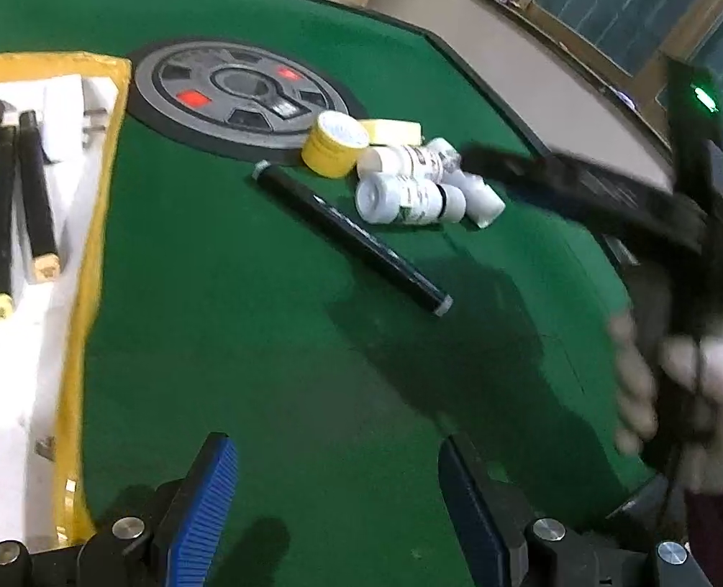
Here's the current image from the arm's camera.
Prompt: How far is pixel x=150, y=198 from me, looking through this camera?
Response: approximately 9 in

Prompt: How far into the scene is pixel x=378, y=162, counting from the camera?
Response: approximately 12 in

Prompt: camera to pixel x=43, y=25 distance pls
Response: approximately 12 in

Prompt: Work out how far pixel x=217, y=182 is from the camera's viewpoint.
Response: approximately 10 in

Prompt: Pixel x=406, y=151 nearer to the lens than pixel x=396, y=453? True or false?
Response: false

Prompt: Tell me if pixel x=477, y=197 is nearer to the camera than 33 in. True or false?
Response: true

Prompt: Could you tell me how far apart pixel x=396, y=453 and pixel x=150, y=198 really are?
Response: approximately 7 in

